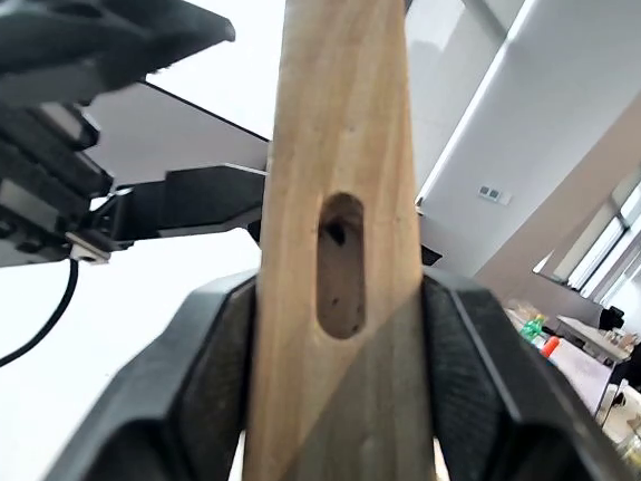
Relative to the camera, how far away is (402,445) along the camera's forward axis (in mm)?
67

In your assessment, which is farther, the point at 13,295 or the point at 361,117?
the point at 13,295

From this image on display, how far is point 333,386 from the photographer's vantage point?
0.07m

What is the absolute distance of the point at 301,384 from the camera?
0.07 m

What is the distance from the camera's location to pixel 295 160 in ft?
0.28

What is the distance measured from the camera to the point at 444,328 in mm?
67

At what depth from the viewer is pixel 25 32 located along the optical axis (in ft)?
0.25

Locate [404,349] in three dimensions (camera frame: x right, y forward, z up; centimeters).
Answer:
(1.9, 7.3, -2.4)

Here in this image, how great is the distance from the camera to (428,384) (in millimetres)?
71

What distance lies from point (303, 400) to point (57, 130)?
0.13 m

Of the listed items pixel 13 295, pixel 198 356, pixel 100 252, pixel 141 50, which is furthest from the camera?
pixel 13 295

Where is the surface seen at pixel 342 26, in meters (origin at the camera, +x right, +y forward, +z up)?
(0.006, 0.096, 0.057)

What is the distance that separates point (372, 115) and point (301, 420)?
75 millimetres

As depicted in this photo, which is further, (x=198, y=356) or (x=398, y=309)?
(x=398, y=309)

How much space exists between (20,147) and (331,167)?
0.327 feet

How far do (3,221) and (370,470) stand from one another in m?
0.12

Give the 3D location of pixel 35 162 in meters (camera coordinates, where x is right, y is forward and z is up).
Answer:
(-0.093, 0.115, 0.025)

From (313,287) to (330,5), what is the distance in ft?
0.26

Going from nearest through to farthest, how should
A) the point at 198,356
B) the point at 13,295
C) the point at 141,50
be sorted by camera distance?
the point at 198,356 → the point at 141,50 → the point at 13,295

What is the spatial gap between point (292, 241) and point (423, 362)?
40mm

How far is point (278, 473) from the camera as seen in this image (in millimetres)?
65

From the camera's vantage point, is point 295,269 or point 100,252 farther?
point 100,252

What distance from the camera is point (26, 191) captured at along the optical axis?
10.9 cm
